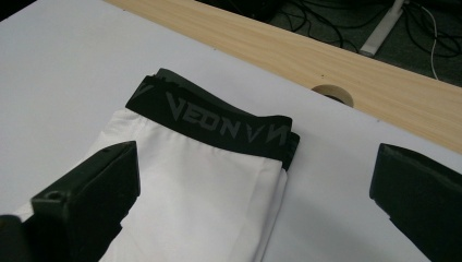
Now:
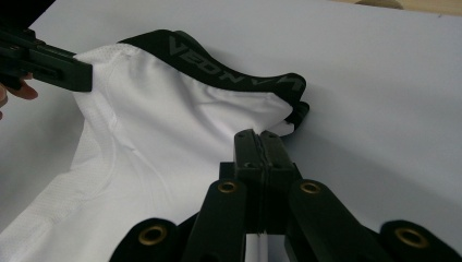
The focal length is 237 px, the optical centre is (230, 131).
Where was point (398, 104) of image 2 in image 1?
[342, 197]
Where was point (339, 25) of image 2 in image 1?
[302, 110]
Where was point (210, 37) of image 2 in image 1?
hidden
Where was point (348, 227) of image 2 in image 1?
on the gripper
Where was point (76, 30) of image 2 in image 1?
[43, 49]
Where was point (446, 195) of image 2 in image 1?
out of view
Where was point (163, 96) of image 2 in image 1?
hidden
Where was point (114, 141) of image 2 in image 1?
hidden
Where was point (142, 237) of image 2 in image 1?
on the gripper
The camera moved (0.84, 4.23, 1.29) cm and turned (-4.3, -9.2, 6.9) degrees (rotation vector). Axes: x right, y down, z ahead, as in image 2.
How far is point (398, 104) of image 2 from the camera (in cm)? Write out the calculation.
Match in image 1: (342, 197)
Lens distortion: small
With the camera's turn undone = (342, 197) rotated by (4.3, 9.2, -6.9) degrees = (397, 166)
Parallax in y = 166 - 104 = 62 px
Pixels from centre = 166 - 131 = 35 px
Depth = (focal length * move down - pixels from centre * move ahead) / parallax = (237 * 4.23 - 35 * 1.29) / 62 = (1002.51 - 45.15) / 62 = 957.36 / 62 = 15.4 cm
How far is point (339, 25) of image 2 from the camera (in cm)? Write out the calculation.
Match in image 1: (302, 110)
Lens distortion: small
With the camera's turn undone = (302, 110) rotated by (4.3, 9.2, -6.9) degrees = (343, 78)
Parallax in y = 78 - 25 = 53 px
Pixels from centre = 78 - 131 = -53 px
Depth = (focal length * move down - pixels from centre * move ahead) / parallax = (237 * 4.23 - (-53) * 1.29) / 53 = (1002.51 - (-68.37)) / 53 = 1070.88 / 53 = 20.2 cm
